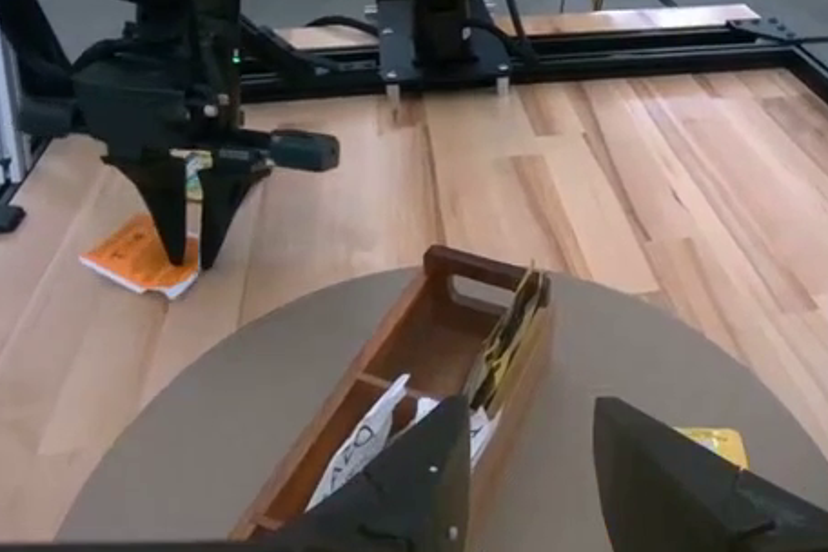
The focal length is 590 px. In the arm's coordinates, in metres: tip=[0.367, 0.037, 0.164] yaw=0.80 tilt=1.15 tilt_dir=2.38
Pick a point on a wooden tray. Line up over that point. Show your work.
Wooden tray: pixel (425, 344)
Spot straight below the gripper: below the picture
Gap right in the picture ≈ -0.044 m
Gap up in the picture ≈ 0.154 m
Picture right, in the arm's axes = (cos(yaw), sin(yaw)) = (cos(0.80), sin(0.80)) = (0.697, 0.717)
Picture up, in the arm's axes = (-sin(yaw), cos(yaw)) = (-0.717, 0.697)
Move = gap right × picture right + gap up × picture up = -0.044 × (0.697, 0.717) + 0.154 × (-0.717, 0.697) = (-0.141, 0.076) m
Goal = tip + move = (0.367, 0.037) + (-0.141, 0.076) = (0.226, 0.113) m
Distance to move = √((-0.141)² + 0.076²) = 0.160 m
Lined up to begin with (within 0.02 m)? 0.160 ≥ 0.02, so no
